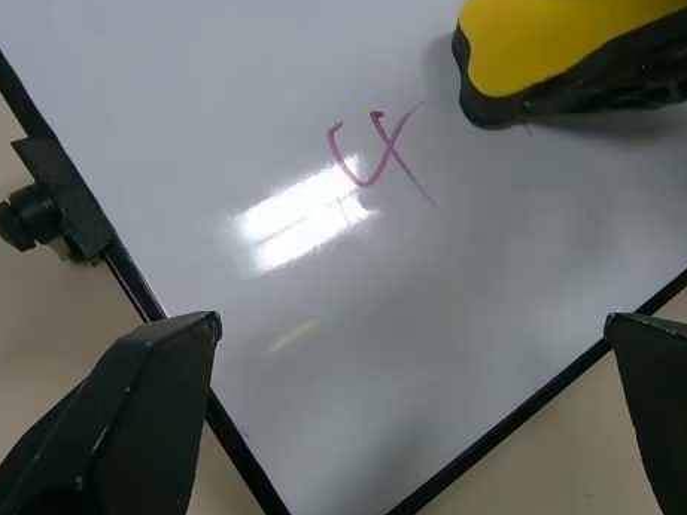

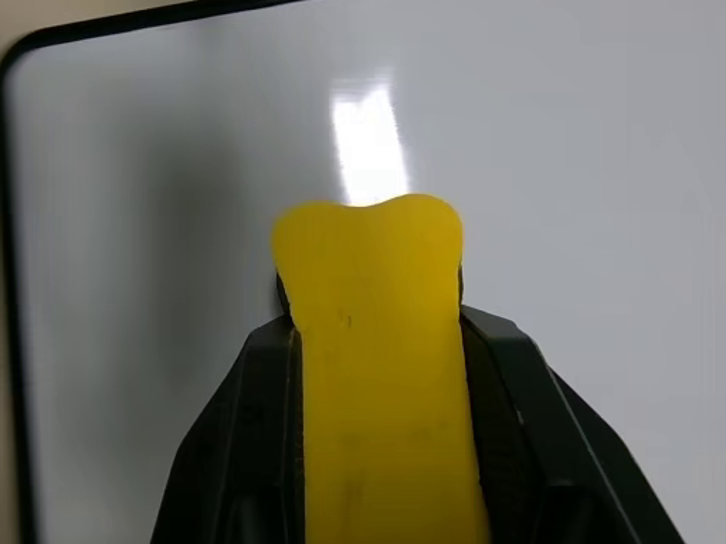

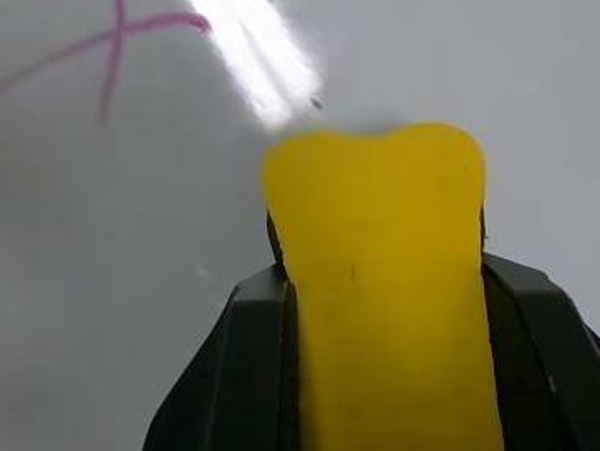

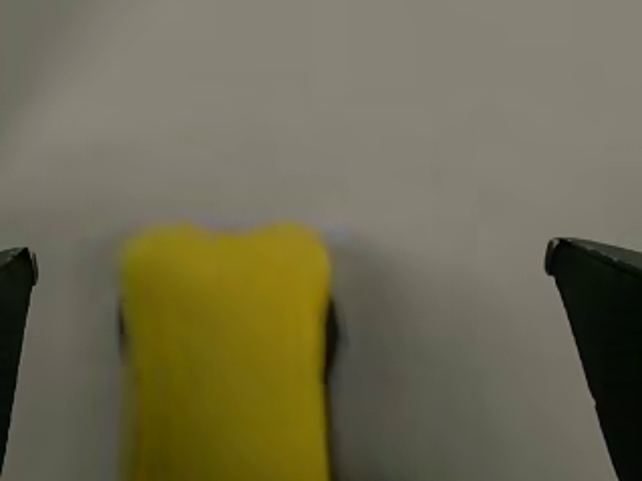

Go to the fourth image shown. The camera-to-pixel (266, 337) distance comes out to 12.4cm.
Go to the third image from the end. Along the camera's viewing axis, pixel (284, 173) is 12.4cm out.
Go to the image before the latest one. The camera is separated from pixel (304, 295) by 8.6cm.
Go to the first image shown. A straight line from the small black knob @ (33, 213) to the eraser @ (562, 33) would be 14.6cm long.
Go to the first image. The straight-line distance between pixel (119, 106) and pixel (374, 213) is 7.2cm.
